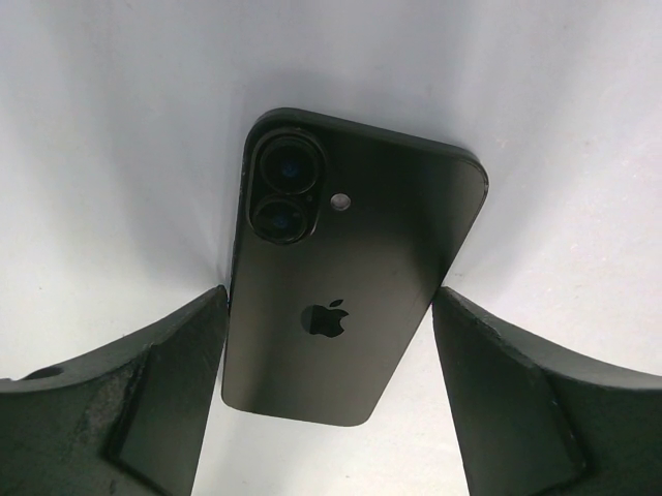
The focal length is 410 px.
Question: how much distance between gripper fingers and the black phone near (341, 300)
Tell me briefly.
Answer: Approximately 7 millimetres.

